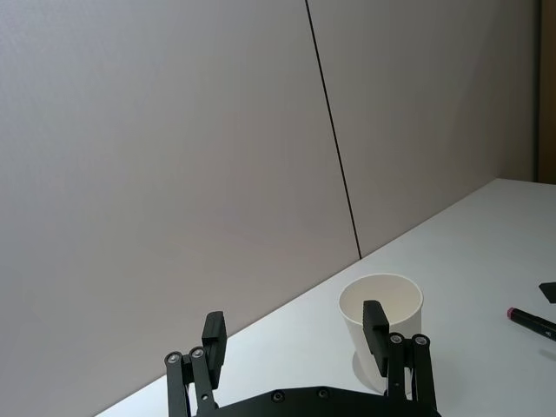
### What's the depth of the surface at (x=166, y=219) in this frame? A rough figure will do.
Roughly 0.43 m.

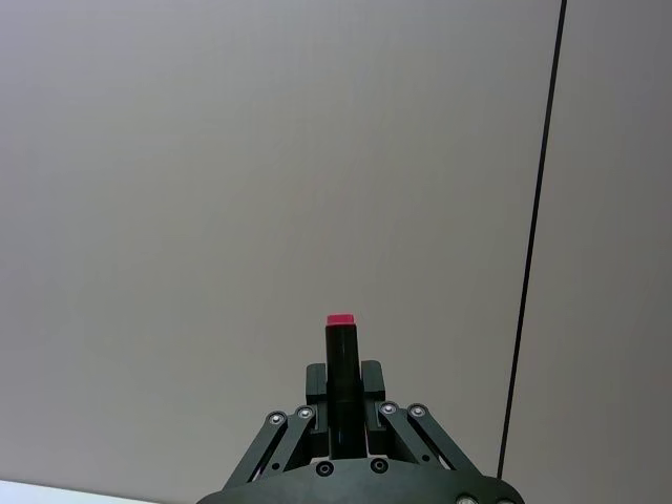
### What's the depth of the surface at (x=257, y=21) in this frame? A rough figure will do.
Roughly 0.33 m.

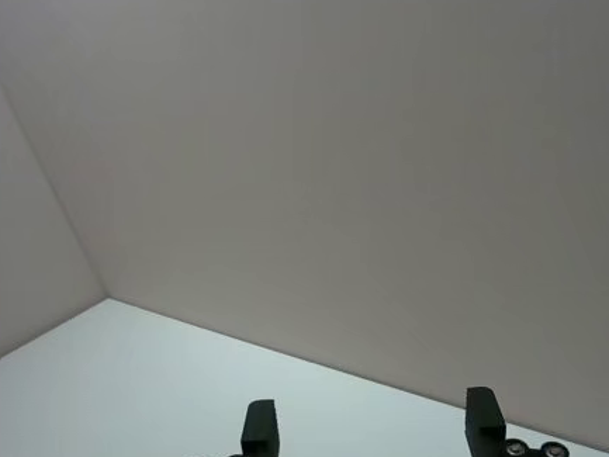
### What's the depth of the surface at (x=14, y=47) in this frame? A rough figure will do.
Roughly 0.72 m.

